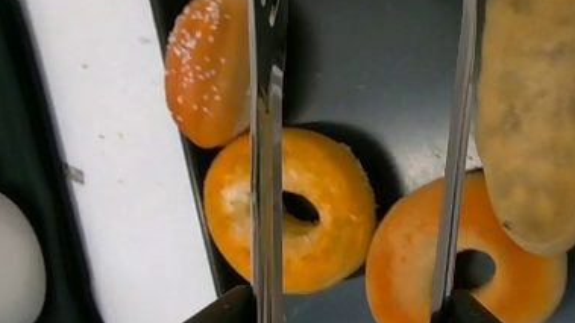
With image x growing to the right, if the target is the sesame bun and the gripper is at the oblong loaf, is the error (target x minus gripper x) positive or negative?
(A) negative (B) positive
(A)

If a person described the oblong loaf as being to the left of the sesame bun here, did they get it right?
(A) yes (B) no
(B)

